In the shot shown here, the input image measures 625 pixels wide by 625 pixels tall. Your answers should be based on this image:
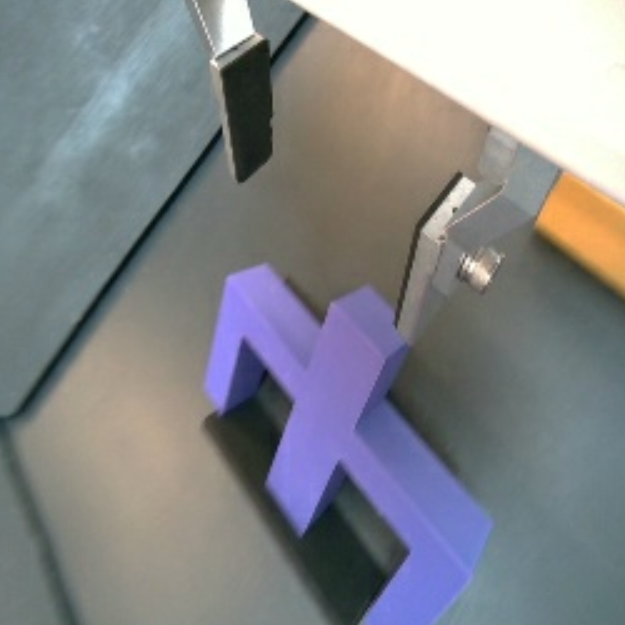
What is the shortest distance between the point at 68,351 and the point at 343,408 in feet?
0.870

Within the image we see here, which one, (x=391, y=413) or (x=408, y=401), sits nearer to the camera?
(x=391, y=413)

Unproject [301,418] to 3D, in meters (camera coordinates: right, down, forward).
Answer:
(-0.006, 0.040, 0.196)

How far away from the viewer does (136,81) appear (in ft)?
0.997

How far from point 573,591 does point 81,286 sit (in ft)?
1.191

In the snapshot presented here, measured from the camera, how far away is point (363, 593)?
20.6 centimetres

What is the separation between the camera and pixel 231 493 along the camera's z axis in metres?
0.259

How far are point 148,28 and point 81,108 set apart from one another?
71 millimetres

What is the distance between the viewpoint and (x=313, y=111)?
0.315 m

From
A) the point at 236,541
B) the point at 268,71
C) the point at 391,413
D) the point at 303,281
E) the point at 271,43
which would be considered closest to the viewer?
the point at 268,71

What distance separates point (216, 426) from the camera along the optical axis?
23.4 centimetres

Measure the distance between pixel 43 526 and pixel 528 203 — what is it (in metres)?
0.353

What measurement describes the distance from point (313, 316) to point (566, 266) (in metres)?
0.159

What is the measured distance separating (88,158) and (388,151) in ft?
0.767

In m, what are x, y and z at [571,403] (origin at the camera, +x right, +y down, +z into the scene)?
(0.145, 0.038, 0.221)

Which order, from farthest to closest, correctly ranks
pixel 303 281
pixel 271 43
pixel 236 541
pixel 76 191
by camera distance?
pixel 271 43
pixel 76 191
pixel 303 281
pixel 236 541

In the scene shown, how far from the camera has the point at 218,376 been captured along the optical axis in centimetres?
23.6

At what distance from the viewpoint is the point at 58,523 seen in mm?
287

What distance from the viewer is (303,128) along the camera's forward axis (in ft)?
1.030

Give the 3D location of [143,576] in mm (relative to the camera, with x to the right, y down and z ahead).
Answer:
(-115, 135, 260)

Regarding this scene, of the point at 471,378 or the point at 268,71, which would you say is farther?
the point at 471,378

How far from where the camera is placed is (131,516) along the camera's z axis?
27.3 centimetres

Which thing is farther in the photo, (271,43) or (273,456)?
(271,43)
